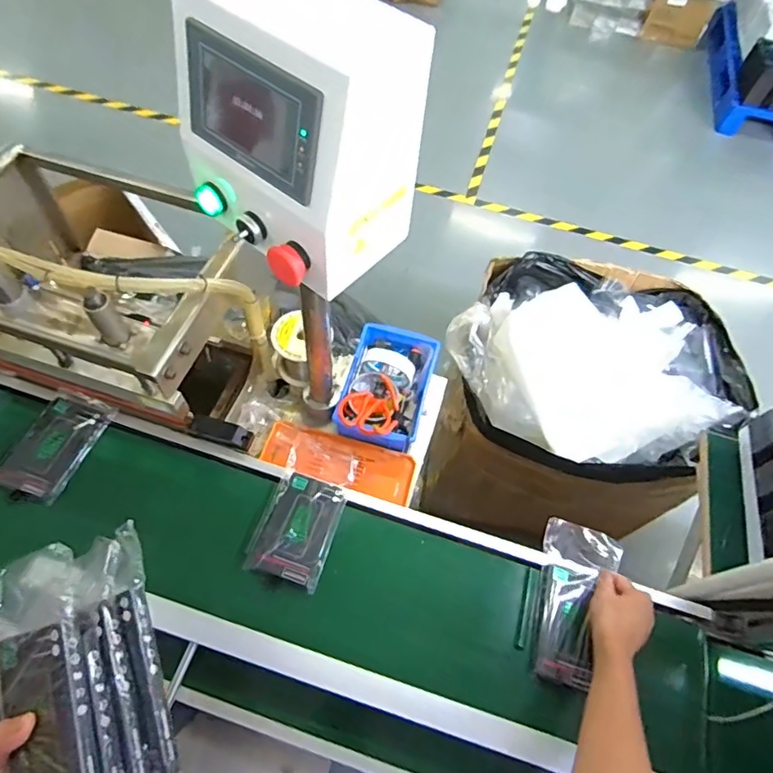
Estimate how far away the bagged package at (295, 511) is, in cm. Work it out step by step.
Edges: (295, 446), (248, 570)
Actual size ≈ 18.3 cm
Size in the image = √((295 − 248)² + (570 − 446)²) = 133 px
Focal length ≈ 520 px
Distance = focal length × actual size ÷ size in the image = 520 × 18.3 ÷ 133 = 71.5 cm
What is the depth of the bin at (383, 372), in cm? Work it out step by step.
Edges: (403, 329), (368, 442)
Actual size ≈ 19.8 cm
Size in the image = √((403 − 368)² + (442 − 329)²) = 118 px
Distance = focal length × actual size ÷ size in the image = 520 × 19.8 ÷ 118 = 87.3 cm
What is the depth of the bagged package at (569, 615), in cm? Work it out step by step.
Edges: (586, 527), (547, 681)
Actual size ≈ 19.9 cm
Size in the image = √((586 − 547)² + (681 − 527)²) = 159 px
Distance = focal length × actual size ÷ size in the image = 520 × 19.9 ÷ 159 = 65.1 cm
